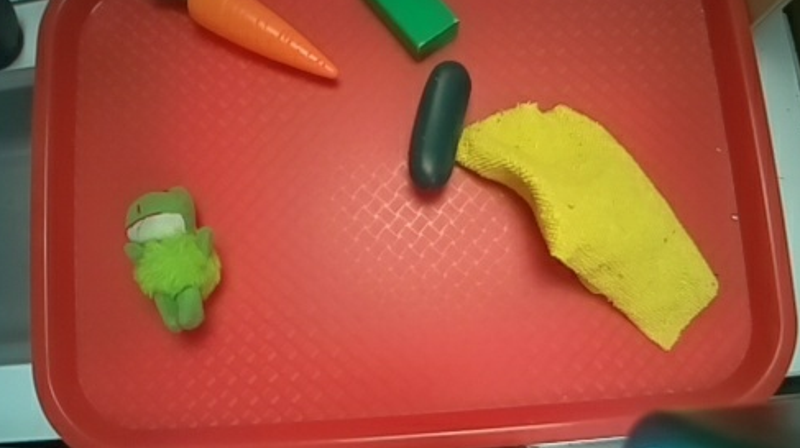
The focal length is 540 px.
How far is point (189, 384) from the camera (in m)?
0.283
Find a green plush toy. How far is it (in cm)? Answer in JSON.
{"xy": [173, 256], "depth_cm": 25.9}
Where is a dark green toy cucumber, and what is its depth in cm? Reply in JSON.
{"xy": [439, 123], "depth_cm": 27.5}
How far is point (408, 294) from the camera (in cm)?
28.6
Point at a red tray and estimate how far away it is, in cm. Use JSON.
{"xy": [419, 424], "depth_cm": 27.5}
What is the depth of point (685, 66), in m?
0.302
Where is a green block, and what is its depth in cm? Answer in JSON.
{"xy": [406, 0], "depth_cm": 29.2}
